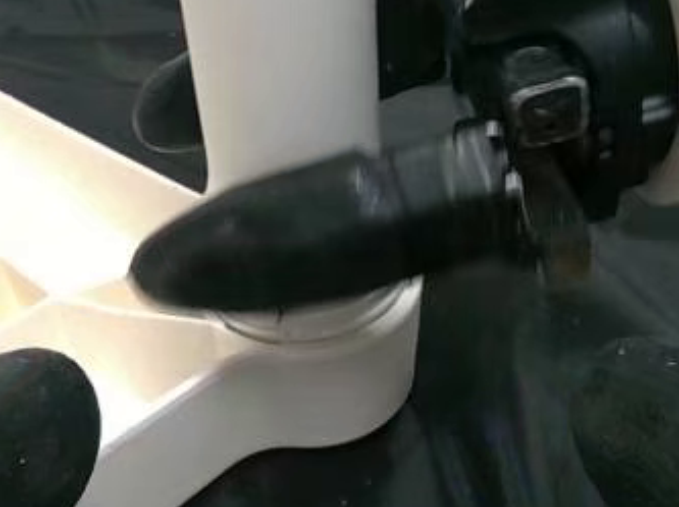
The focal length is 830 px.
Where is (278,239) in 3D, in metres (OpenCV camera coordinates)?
(-0.011, -0.002, 0.145)

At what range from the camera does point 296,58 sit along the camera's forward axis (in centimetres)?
15.3

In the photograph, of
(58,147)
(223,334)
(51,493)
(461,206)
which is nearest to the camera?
(51,493)

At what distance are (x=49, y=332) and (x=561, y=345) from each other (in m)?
0.135

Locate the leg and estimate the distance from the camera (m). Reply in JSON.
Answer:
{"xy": [268, 51], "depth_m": 0.153}

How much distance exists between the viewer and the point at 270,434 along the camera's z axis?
0.203 m

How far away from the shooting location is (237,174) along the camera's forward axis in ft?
0.553

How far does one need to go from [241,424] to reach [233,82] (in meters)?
0.083

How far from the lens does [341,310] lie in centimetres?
18.4

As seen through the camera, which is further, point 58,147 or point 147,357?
point 58,147

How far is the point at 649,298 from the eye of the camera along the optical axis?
9.44 inches

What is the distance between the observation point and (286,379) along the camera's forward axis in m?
0.194

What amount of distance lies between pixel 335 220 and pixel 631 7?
60 millimetres

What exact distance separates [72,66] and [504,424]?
0.255m

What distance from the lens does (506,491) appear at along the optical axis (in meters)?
0.190

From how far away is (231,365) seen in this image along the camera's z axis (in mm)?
185

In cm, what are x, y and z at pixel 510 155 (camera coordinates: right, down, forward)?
(2.9, -1.6, 14.6)

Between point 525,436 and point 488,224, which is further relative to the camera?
point 525,436
